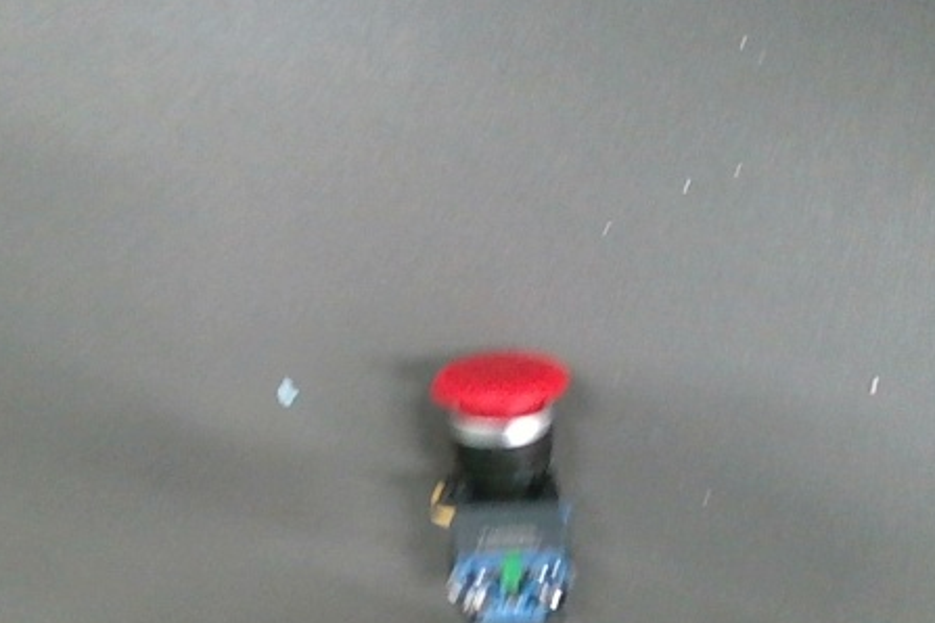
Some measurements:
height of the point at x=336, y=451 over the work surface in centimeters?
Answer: 0.0 centimeters
